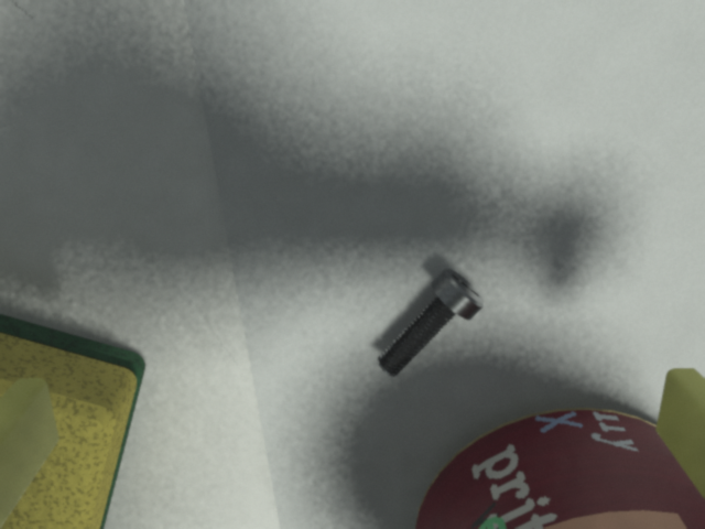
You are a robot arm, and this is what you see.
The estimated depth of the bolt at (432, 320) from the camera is 14.2 cm.
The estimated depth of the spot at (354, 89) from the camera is 13.1 cm.
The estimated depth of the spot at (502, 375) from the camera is 15.6 cm.
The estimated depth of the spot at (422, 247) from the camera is 14.4 cm.
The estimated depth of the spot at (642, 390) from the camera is 15.8 cm.
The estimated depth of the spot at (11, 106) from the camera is 13.3 cm.
